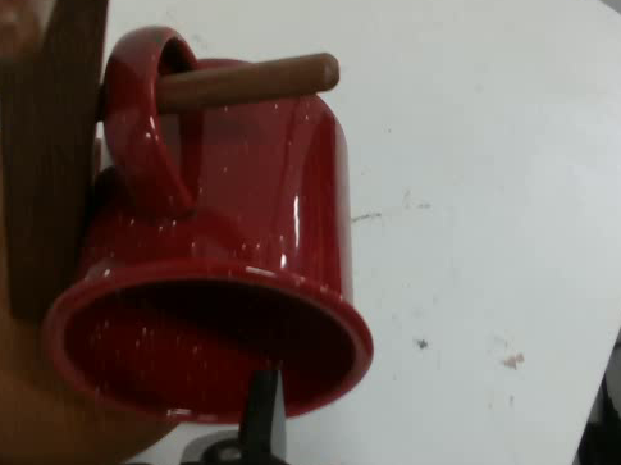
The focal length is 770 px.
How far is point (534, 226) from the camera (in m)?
0.417
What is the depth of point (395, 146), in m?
0.413
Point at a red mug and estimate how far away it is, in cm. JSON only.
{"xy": [205, 313], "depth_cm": 28.7}
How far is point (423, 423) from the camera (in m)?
0.345
